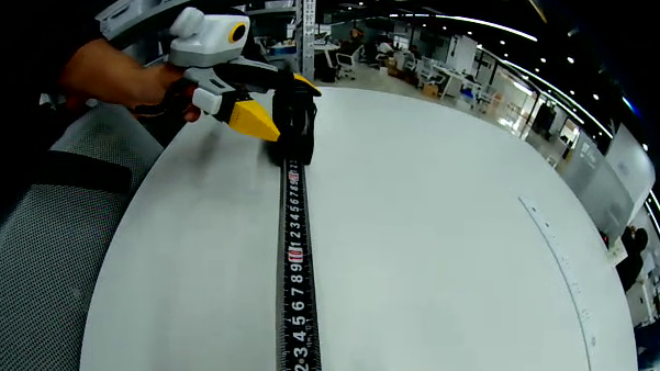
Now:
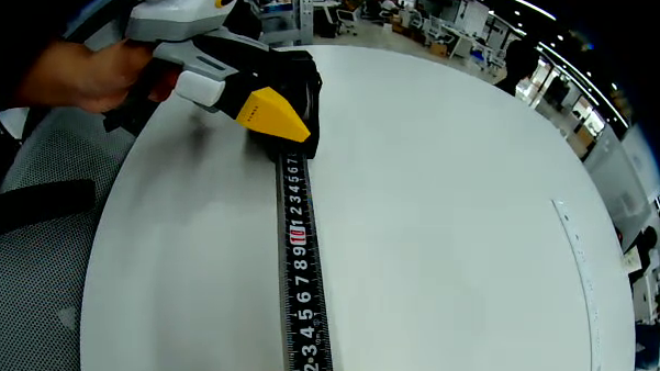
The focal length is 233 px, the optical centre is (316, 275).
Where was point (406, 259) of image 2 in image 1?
[383, 225]
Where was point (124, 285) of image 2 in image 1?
[149, 244]
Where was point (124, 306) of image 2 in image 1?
[145, 259]
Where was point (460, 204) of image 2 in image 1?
[428, 194]
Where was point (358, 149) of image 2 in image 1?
[346, 158]
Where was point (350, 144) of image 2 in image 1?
[341, 155]
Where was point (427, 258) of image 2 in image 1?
[401, 226]
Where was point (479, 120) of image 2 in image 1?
[451, 139]
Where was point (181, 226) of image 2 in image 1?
[207, 203]
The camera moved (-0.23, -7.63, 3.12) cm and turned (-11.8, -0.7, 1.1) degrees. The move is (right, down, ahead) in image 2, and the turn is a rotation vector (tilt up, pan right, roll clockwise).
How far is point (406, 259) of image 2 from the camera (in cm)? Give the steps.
In image 1: (383, 225)
Lens distortion: small
With the camera's turn undone = (383, 225) rotated by (11.8, 0.7, -1.1) degrees = (389, 170)
Parallax in y = 170 − 259 = -89 px
Pixels from centre = 170 − 275 = -105 px
Depth = (focal length × move down − pixels from centre × move ahead) ÷ parallax = (233 × (-7.63) − (-105) × 3.12) ÷ (-89) = (-1777.79 − (-327.6)) ÷ (-89) = -1450.19 ÷ (-89) = 16.3 cm
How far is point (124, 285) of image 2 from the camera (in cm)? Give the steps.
In image 1: (149, 244)
Lens distortion: too large to triangulate
Depth ≈ 15.3 cm
